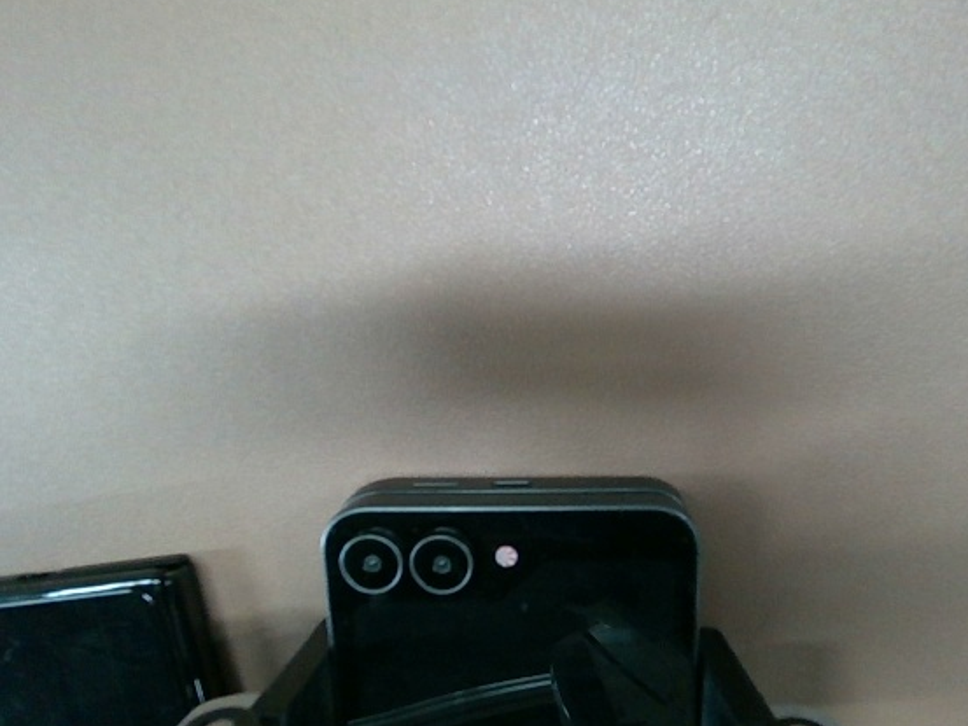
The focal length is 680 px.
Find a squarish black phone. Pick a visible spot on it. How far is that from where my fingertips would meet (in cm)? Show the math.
Where the fingertips would meet: pixel (523, 647), depth ≈ 16.4 cm
Squarish black phone: pixel (512, 618), depth ≈ 12.7 cm
Forward = object depth - fingertip depth = 12.7 - 16.4 = -3.7 cm
Right of the fingertips ≈ 0.0 cm
Down from the fingertips ≈ -2.0 cm
Distance = √(forward² + right² + down²) = √((-3.7)² + 0.0² + (-2.0)²) = 4.2 cm
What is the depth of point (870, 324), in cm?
12.6
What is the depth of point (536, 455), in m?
0.136
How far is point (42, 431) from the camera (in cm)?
14.3
